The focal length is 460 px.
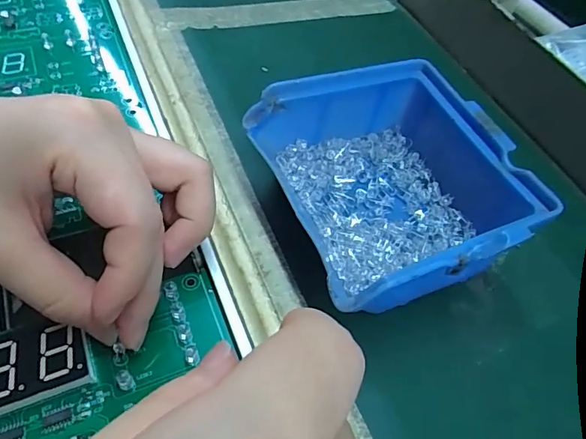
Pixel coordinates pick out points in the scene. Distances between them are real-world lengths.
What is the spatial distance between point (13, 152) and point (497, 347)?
0.194 metres

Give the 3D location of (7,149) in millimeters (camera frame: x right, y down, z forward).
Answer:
(-89, -22, 143)

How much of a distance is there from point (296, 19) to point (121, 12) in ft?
0.386

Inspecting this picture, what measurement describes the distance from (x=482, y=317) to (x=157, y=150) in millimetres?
155

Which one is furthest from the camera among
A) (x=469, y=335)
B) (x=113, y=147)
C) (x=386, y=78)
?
(x=386, y=78)

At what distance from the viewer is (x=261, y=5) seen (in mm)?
320

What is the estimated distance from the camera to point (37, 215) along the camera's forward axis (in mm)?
157

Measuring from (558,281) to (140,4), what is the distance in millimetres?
293

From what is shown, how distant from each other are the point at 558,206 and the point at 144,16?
26.1cm

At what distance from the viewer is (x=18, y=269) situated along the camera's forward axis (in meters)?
0.158

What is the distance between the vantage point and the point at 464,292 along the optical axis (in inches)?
8.01

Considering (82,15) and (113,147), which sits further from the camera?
(82,15)

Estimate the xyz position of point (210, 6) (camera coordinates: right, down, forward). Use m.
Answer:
(-0.056, -0.145, 0.312)

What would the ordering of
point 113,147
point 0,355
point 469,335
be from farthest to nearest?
point 469,335
point 0,355
point 113,147

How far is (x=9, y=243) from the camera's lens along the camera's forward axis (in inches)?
6.08

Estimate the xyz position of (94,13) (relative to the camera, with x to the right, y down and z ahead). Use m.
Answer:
(-0.137, -0.142, 0.317)

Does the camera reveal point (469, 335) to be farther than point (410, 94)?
No

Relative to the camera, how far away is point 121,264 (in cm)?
15.2

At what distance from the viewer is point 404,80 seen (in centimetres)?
22.0

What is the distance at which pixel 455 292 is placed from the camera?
0.664 feet

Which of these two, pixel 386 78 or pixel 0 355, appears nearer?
pixel 0 355

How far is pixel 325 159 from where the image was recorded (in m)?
0.225

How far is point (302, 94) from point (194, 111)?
0.241ft
